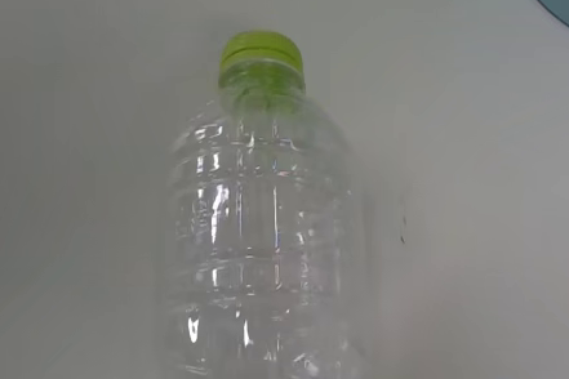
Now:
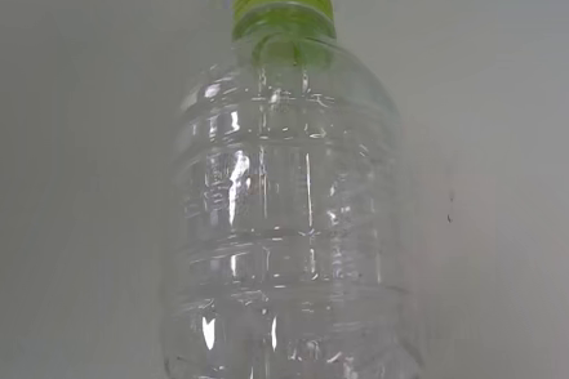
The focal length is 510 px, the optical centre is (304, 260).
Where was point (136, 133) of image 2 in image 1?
[132, 158]
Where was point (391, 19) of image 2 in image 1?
[357, 66]
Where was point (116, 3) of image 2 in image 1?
[118, 43]
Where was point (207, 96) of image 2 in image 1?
[195, 138]
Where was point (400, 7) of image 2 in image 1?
[366, 55]
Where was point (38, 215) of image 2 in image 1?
[44, 226]
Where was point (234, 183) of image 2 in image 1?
[215, 211]
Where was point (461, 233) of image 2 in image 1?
[409, 253]
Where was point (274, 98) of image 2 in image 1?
[249, 143]
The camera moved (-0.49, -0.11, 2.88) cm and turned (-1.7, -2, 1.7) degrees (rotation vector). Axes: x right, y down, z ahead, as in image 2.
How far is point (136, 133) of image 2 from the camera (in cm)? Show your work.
Match in image 1: (132, 158)
Lens distortion: small
Without the rotation = (132, 158) rotated by (1.7, 2, -1.7) degrees = (147, 148)
Disparity in y = 148 - 133 = 15 px
Pixels from centre = 148 - 260 = -112 px
Depth = (focal length * move down - pixels from centre * move ahead) / disparity = (510 * (-0.11) - (-112) * 2.88) / 15 = (-56.1 - (-322.56)) / 15 = 266.46 / 15 = 17.8 cm
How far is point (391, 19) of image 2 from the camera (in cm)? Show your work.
Match in image 1: (357, 66)
Lens distortion: small
Without the rotation = (357, 66) rotated by (1.7, 2, -1.7) degrees = (370, 46)
Disparity in y = 46 - 19 = 27 px
Pixels from centre = 46 - 260 = -214 px
Depth = (focal length * move down - pixels from centre * move ahead) / disparity = (510 * (-0.11) - (-214) * 2.88) / 27 = (-56.1 - (-616.32)) / 27 = 560.22 / 27 = 20.7 cm
